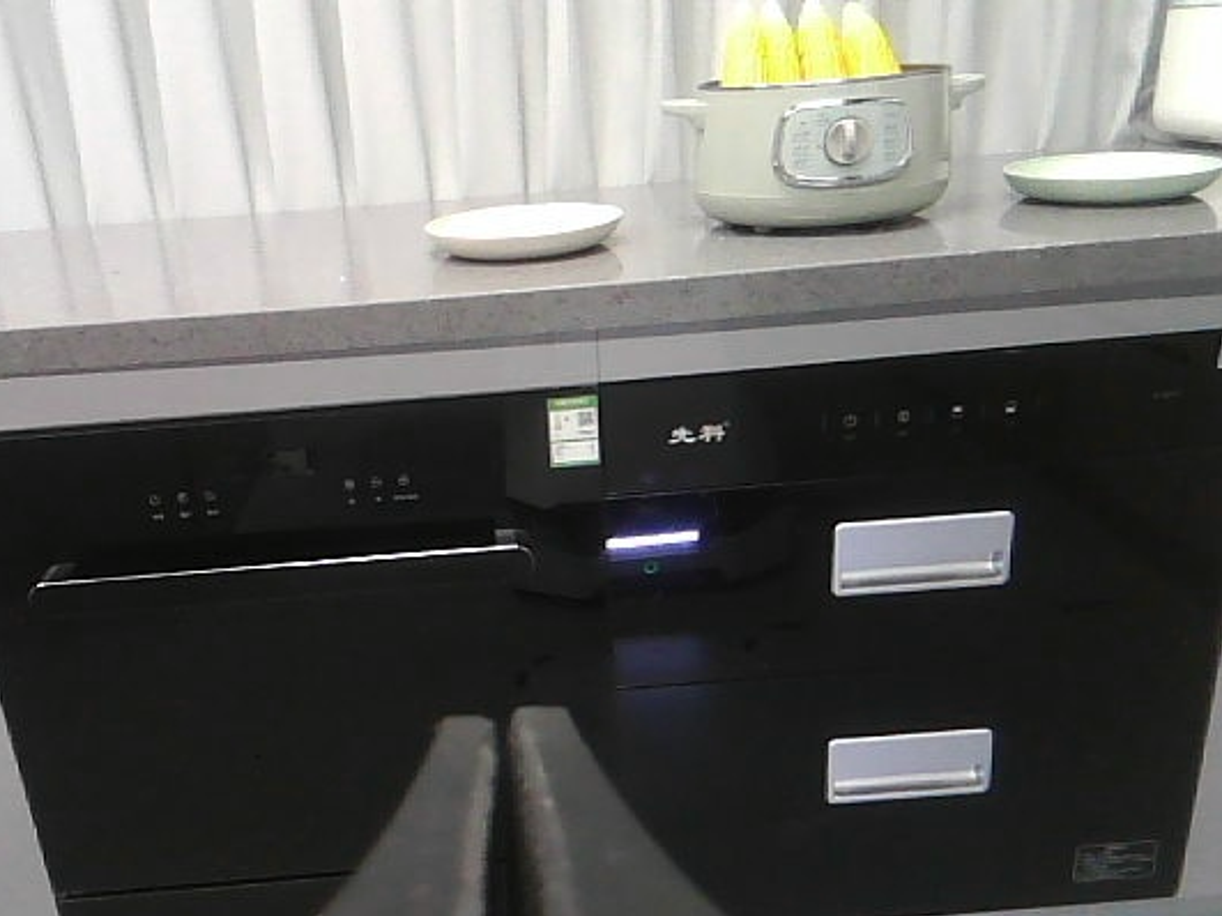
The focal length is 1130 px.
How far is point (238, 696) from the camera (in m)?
1.086
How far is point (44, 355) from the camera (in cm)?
95.9
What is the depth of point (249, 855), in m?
1.160
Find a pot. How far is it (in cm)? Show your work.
Position in the image: (850, 150)
Edges: (822, 81), (834, 224)
Size in the image = sqrt((834 - 822)^2 + (224 - 81)^2) = 144 px
Physical size ≈ 12.3 cm
Depth = focal length * physical size / size in the image = 1130 * 12.3 / 144 = 96.5 cm
